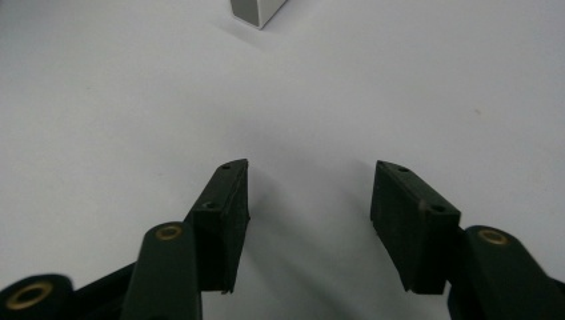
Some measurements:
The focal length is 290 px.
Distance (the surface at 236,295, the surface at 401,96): 110 millimeters
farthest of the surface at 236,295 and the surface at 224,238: the surface at 236,295
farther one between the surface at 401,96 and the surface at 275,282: the surface at 401,96
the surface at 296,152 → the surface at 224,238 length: 62 millimeters
